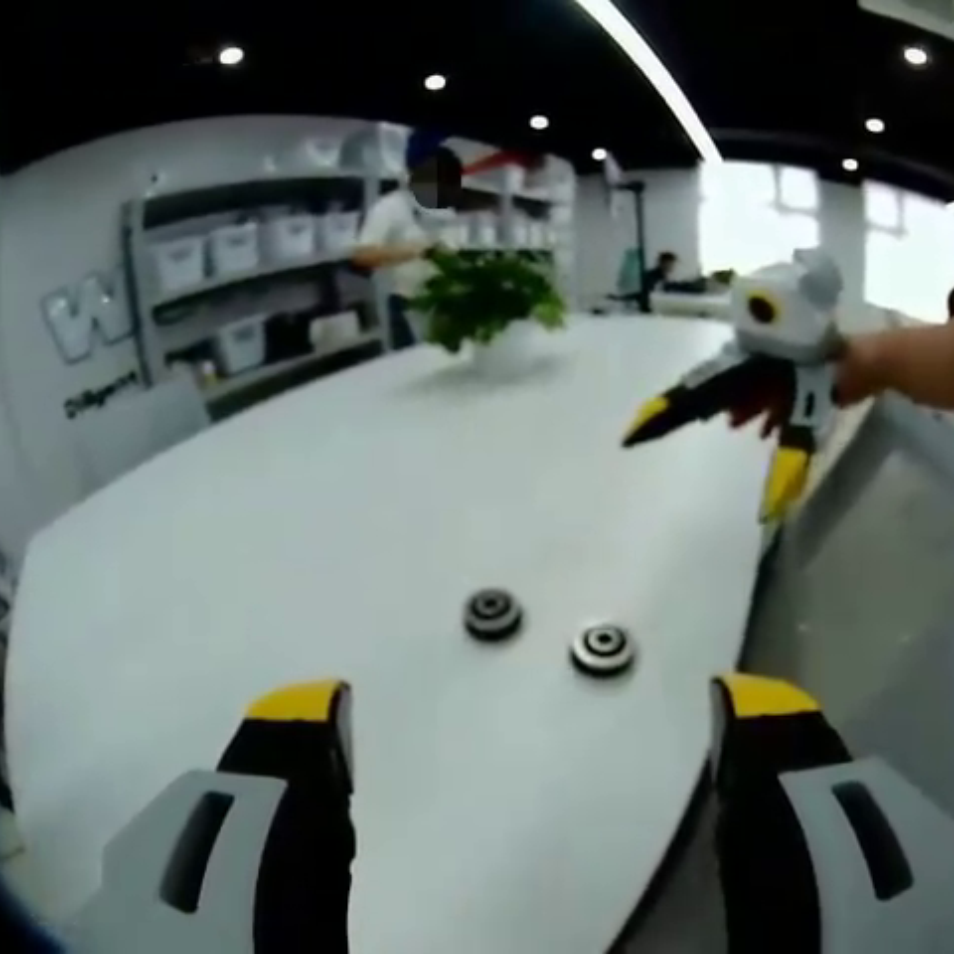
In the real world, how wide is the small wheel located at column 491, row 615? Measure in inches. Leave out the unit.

1.6

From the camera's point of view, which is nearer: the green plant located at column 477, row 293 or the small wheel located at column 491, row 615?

small wheel

